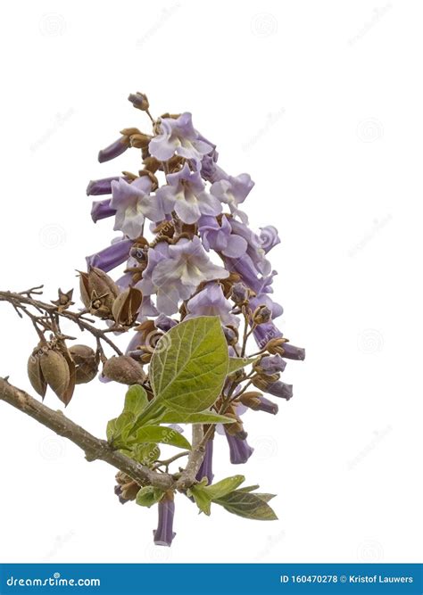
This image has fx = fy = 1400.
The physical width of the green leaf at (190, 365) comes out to 5 centimetres.
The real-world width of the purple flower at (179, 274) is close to 5 centimetres.
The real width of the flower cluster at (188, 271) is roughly 14 centimetres.
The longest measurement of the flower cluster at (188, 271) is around 27 centimetres.
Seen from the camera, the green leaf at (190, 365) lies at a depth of 91 centimetres.
